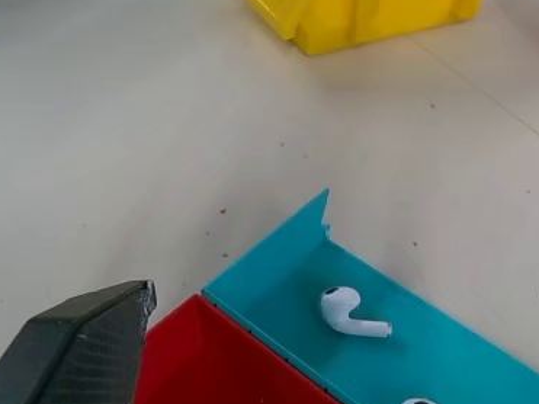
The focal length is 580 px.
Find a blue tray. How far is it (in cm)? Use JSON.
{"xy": [438, 353], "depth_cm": 23.6}
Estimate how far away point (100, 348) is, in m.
0.079
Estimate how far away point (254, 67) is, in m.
0.367
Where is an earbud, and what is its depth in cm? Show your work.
Position in the image: (340, 300)
Edges: (325, 290), (371, 336)
Size in the image = sqrt((371 - 325)**2 + (336 - 290)**2) = 65 px
Physical size ~ 2.6 cm
Distance from the camera = focal length * physical size / size in the image = 580 * 2.6 / 65 = 23.2 cm
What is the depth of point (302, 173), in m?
0.308
